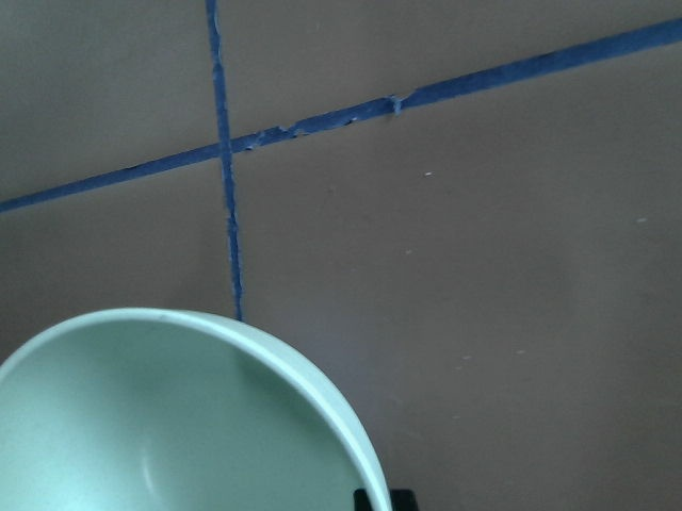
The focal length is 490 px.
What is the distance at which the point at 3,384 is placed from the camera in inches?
6.22

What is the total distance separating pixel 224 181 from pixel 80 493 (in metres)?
0.210

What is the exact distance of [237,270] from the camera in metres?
0.334

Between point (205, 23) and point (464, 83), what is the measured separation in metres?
0.194

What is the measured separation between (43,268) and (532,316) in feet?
1.356

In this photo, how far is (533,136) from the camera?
240 mm

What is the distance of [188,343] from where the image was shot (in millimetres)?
169

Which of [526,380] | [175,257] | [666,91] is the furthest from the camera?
[175,257]

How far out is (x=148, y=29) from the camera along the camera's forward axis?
370 millimetres

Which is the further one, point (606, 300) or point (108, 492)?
point (606, 300)

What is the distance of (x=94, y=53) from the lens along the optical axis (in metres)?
0.401

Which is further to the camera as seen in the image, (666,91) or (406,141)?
(406,141)

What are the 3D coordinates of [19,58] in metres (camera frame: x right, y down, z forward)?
(-0.298, -0.181, 0.453)

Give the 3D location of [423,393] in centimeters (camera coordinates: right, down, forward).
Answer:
(4.5, 7.7, 27.1)

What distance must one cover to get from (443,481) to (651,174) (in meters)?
0.185

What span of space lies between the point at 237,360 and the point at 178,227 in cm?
21.4

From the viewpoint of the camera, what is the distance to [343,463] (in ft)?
0.548

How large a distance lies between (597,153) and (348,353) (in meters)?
0.169

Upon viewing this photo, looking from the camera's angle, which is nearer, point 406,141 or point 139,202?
point 406,141

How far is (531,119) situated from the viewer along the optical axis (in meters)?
0.240

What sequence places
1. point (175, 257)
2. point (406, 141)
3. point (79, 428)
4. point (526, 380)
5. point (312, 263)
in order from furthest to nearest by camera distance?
point (175, 257)
point (312, 263)
point (406, 141)
point (526, 380)
point (79, 428)

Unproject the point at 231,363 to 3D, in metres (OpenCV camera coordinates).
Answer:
(-0.038, 0.038, 0.170)

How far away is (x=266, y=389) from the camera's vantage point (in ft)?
0.561
